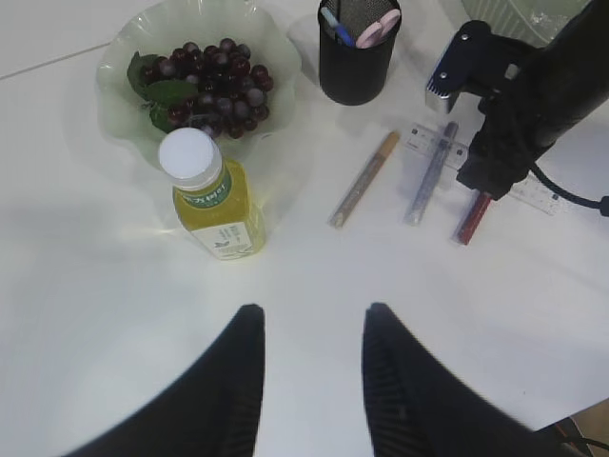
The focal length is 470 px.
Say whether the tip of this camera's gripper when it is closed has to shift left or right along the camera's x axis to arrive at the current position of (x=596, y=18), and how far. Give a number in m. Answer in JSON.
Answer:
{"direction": "right", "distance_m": 0.166}

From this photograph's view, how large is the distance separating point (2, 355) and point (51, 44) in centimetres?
36.9

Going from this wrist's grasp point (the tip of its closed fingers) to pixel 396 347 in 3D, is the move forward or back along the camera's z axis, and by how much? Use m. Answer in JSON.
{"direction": "back", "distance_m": 0.026}

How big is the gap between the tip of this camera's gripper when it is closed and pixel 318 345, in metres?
0.363

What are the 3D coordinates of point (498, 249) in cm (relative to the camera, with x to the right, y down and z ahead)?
(20.4, 3.9, 49.6)

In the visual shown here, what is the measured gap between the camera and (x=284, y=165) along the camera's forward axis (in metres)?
0.530

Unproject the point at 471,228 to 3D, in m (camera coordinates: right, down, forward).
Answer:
(0.174, 0.017, 0.491)

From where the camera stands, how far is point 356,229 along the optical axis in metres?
0.505

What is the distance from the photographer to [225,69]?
0.502 metres

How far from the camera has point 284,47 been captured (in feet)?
1.691

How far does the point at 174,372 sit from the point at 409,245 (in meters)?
0.272

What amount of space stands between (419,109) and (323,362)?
0.303 meters

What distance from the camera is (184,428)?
0.068 meters

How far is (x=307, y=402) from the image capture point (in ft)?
1.487

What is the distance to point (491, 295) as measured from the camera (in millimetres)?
481

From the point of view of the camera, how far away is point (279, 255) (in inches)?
19.60

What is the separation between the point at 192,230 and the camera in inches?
15.00

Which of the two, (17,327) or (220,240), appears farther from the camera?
(17,327)

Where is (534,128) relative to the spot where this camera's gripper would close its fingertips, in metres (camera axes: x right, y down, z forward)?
(0.166, -0.094, 0.225)

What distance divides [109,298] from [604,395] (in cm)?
49.7

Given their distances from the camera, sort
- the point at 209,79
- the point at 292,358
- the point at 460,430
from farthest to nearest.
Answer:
the point at 209,79, the point at 292,358, the point at 460,430

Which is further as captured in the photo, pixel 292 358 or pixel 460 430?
pixel 292 358

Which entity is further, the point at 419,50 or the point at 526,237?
the point at 419,50

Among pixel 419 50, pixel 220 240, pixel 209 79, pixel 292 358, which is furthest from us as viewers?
pixel 419 50

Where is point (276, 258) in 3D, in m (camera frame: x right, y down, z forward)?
(-0.030, 0.048, 0.497)

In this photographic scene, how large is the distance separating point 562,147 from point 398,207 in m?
0.200

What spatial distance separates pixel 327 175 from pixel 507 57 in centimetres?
22.6
